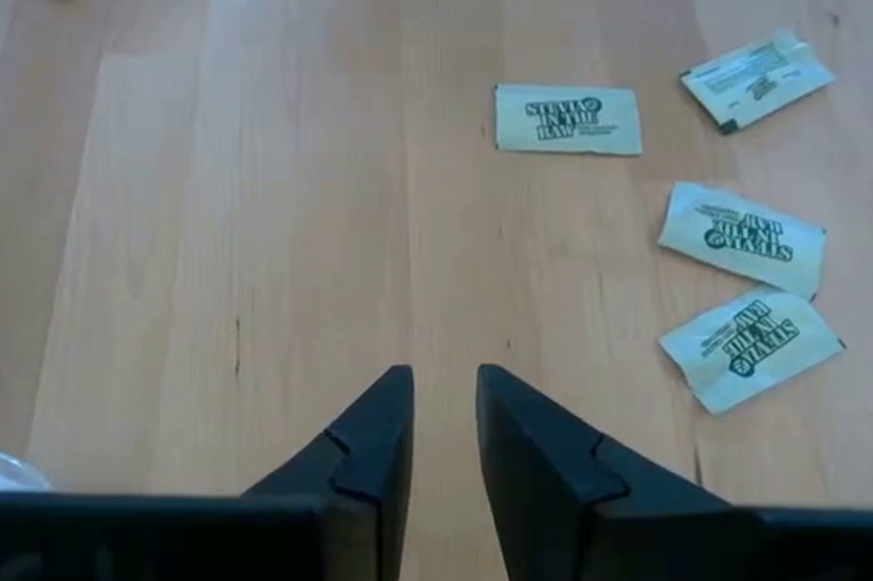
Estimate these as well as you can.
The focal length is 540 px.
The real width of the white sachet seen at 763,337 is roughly 33 mm.
